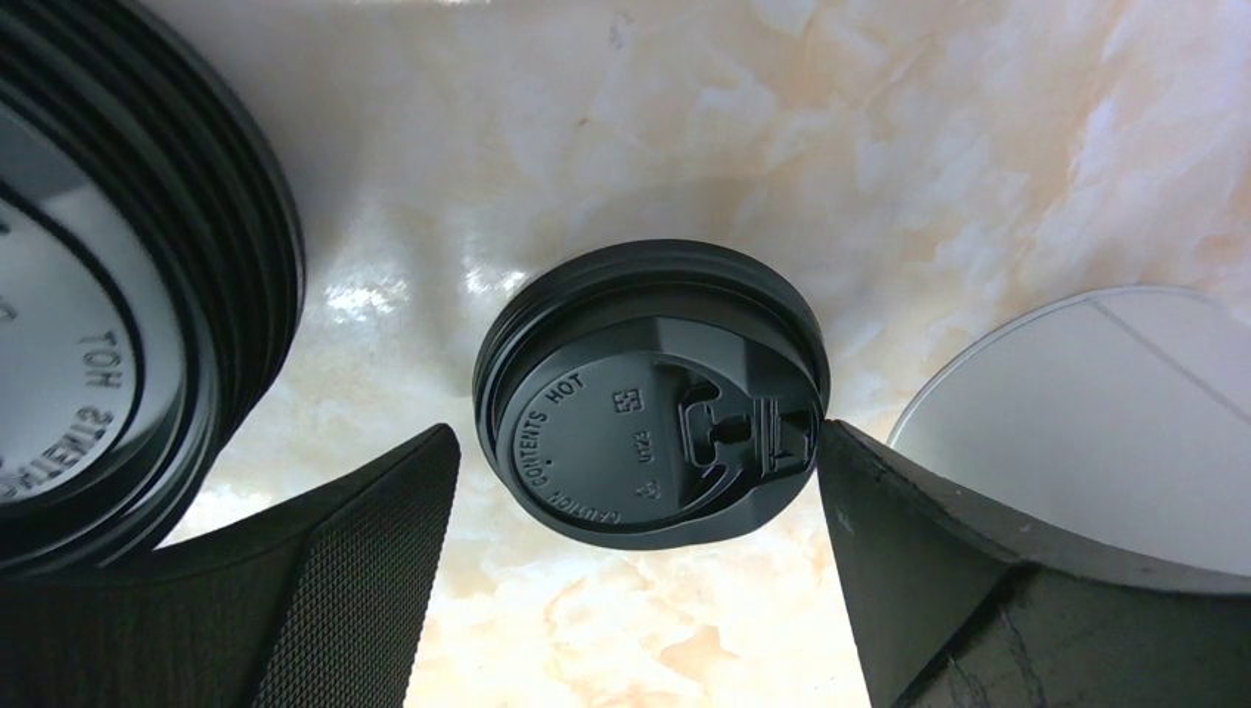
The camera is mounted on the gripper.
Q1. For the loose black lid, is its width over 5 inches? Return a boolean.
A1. false

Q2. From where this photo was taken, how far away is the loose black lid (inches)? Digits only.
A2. 5.5

